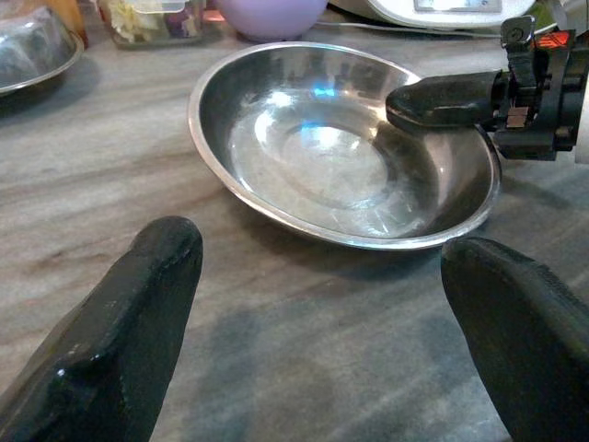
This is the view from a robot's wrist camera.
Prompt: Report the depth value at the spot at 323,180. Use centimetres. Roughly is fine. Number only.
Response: 21

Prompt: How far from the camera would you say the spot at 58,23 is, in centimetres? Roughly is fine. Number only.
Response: 27

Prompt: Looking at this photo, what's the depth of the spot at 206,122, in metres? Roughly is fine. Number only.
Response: 0.20

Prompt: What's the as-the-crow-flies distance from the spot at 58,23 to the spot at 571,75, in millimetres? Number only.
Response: 322

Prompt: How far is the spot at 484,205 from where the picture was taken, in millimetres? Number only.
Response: 163

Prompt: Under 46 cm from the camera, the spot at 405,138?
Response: Yes

